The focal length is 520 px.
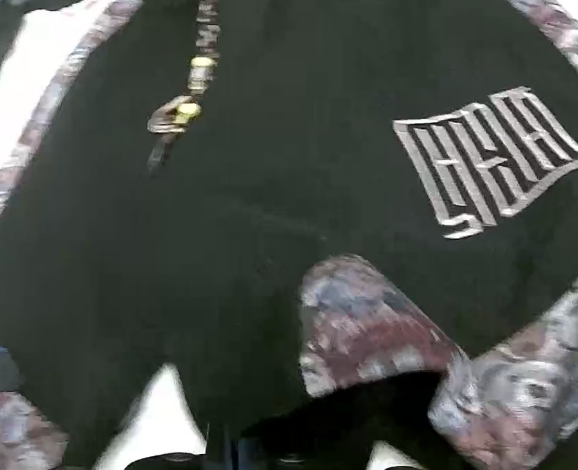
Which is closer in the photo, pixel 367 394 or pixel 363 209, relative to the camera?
pixel 367 394

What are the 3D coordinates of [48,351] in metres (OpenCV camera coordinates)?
(-0.173, 0.081, 0.335)

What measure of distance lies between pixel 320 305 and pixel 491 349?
8.8 cm

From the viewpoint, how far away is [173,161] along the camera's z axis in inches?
14.14

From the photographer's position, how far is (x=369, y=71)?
313mm

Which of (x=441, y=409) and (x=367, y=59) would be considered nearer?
(x=441, y=409)

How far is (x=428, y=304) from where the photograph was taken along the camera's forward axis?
233 mm

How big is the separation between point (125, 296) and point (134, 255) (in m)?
0.030

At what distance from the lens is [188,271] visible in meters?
0.307

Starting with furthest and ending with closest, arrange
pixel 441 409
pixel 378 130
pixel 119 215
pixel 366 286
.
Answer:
1. pixel 119 215
2. pixel 378 130
3. pixel 366 286
4. pixel 441 409

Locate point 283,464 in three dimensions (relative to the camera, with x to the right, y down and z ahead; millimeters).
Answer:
(-1, 50, 105)

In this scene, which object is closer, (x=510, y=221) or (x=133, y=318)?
(x=510, y=221)

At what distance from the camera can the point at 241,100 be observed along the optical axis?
0.350m

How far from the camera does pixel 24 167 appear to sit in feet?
1.593

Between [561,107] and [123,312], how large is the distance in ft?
0.949

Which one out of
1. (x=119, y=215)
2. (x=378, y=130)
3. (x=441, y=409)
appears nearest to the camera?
(x=441, y=409)

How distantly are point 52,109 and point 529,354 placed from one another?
503 mm

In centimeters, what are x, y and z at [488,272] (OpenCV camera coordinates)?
(9.1, 1.5, 22.3)

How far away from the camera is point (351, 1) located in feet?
1.162

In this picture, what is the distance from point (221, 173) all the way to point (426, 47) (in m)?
0.155

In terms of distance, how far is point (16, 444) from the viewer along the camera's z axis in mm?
307

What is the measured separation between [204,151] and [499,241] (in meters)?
0.205

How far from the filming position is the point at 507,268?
21.9 cm
